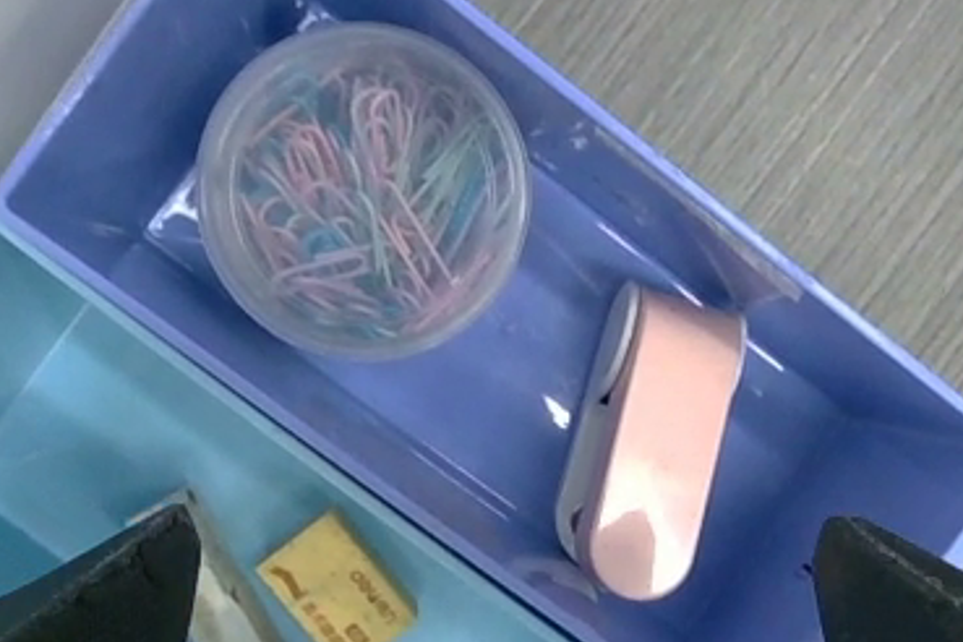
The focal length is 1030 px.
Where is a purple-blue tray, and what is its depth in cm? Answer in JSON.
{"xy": [841, 429], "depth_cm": 24.4}
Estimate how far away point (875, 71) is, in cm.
24.3
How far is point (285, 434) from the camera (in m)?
0.171
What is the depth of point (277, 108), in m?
0.186
